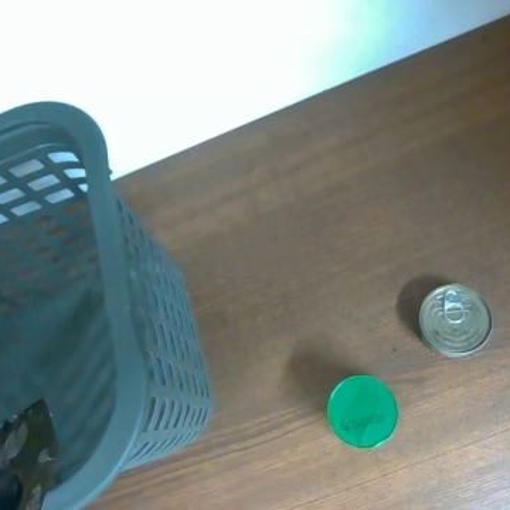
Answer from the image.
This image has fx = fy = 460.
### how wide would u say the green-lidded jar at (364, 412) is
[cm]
About 6.5 cm.

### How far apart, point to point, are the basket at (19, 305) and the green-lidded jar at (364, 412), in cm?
About 45.5 cm.

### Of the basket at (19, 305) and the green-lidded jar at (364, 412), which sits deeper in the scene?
The basket.

